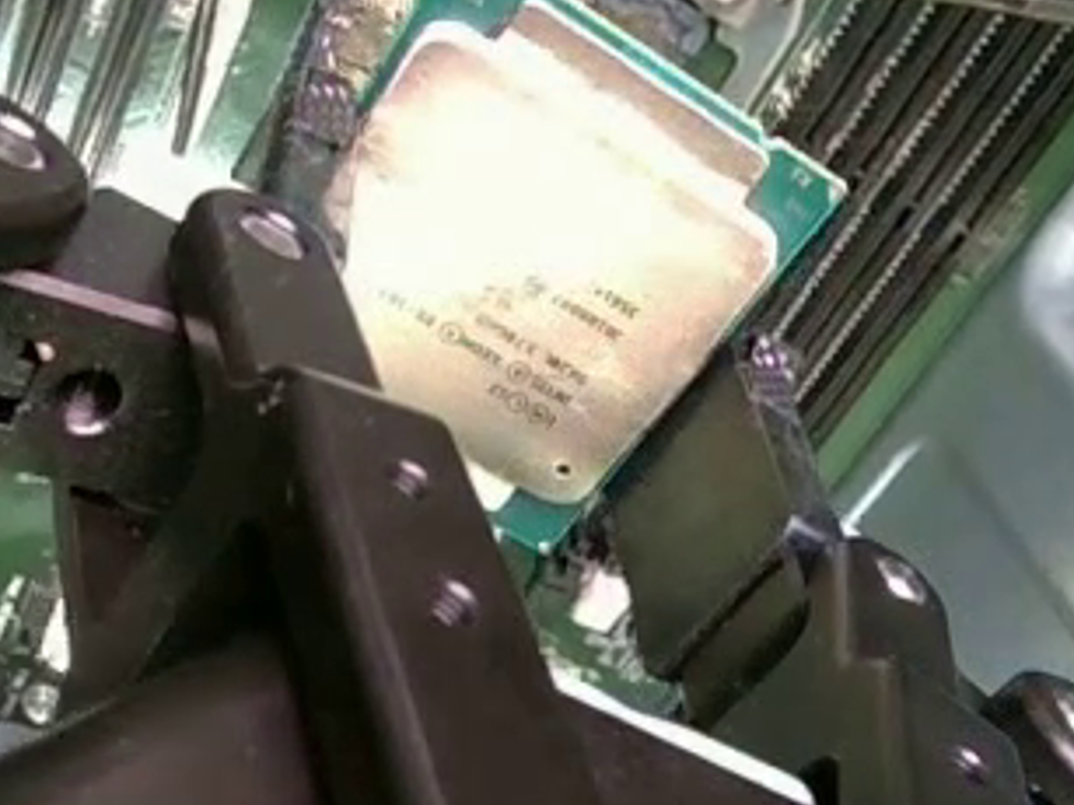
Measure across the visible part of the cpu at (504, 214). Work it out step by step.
Actual size ≈ 4.5 cm
Opposite edges: (365, 117), (710, 357)
Size in pixels = √((710 − 365)² + (357 − 117)²) = 420 px
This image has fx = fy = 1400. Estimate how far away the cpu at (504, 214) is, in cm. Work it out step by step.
Depth = focal length × actual size ÷ size in pixels = 1400 × 4.5 ÷ 420 = 15.0 cm
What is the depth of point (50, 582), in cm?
25.1
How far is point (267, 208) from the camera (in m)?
0.12
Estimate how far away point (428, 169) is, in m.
0.14
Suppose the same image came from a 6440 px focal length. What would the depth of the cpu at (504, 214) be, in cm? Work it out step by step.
Depth = focal length × actual size ÷ size in pixels = 6440 × 4.5 ÷ 420 = 69.0 cm
